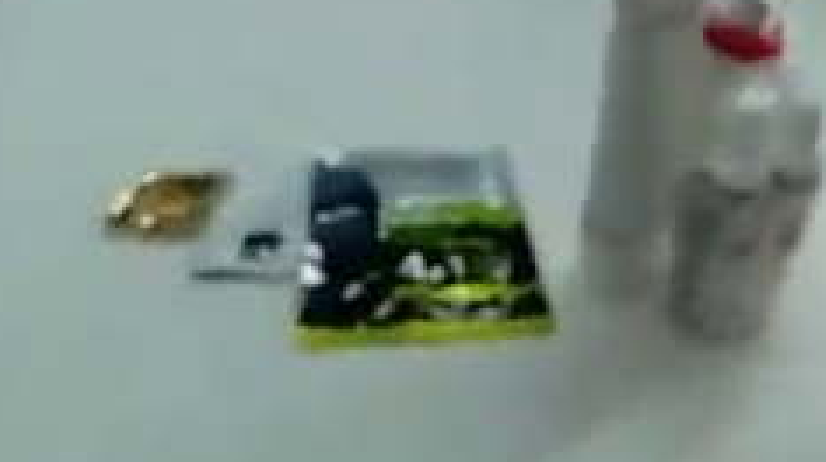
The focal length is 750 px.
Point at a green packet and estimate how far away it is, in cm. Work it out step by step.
Pixel: (421, 243)
Edges: (305, 252), (528, 240)
Apparent size = √((528 - 305)² + (252 - 240)²) = 223 px
Physical size ≈ 11.7 cm
Distance from the camera = focal length × physical size / apparent size = 750 × 11.7 / 223 = 39.3 cm
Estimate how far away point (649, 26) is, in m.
0.277
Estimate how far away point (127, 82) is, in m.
0.520
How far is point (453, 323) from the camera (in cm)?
34.4
